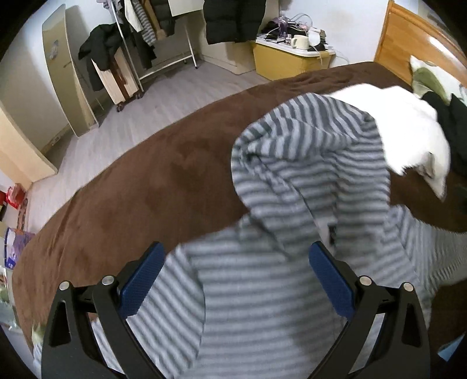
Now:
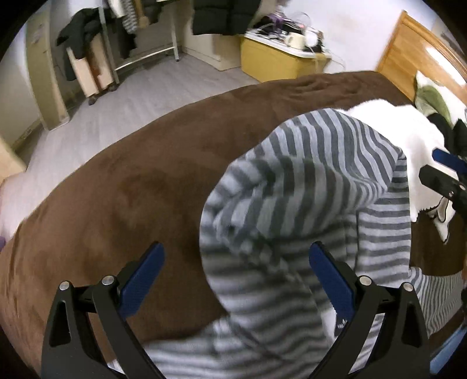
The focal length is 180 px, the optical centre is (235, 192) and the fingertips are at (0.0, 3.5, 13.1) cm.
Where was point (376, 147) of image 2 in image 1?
[347, 113]
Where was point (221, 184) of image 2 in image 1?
[242, 135]
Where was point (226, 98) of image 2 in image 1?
[243, 95]
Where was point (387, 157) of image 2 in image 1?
[355, 119]
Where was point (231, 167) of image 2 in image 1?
[248, 127]
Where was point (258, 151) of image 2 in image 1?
[262, 118]
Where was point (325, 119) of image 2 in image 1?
[306, 100]
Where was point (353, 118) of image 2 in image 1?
[327, 97]
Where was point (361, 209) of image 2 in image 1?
[337, 153]
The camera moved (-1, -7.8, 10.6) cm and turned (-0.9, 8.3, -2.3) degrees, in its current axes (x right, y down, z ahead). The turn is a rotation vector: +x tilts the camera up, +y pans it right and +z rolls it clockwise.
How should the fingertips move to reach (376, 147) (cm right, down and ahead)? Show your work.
Match in image 1: (347, 113)
Lens distortion: too large to triangulate
Estimated depth ≈ 16.3 cm
Right of the camera ≈ 17.3 cm
Down from the camera ≈ -5.5 cm
From the fingertips = (right, down, depth) − fingertips = (17.3, -5.5, 16.3) − (0.0, 3.5, 13.1) = (17.3, -9.0, 3.2) cm
Between the fingers? no
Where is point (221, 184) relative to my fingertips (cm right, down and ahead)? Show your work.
Match in image 1: (242, 135)
Lens distortion: small
Without the rotation = (242, 135) rotated by (0.9, -8.3, 2.3) degrees = (218, 131)
Shift in y = 131 − 184 = -53 px
Pixels from centre = 131 − 192 = -61 px
Depth = (focal length × move down − pixels from centre × move ahead) / shift = (180 × (-7.8) − (-61) × 10.6) / (-53) = (-1404 − (-646.6)) / (-53) = -757.4 / (-53) = 14.3 cm
Right of the camera = (x − centre x) × depth / focal length = (221 − 235) × 14.3 / 180 = -1.1 cm
Down from the camera = (y − centre y) × depth / focal length = (184 − 192) × 14.3 / 180 = -0.6 cm
From the fingertips = (right, down, depth) − fingertips = (-1.1, -0.6, 14.3) − (0.0, 3.5, 13.1) = (-1.1, -4.1, 1.2) cm
Between the fingers? no
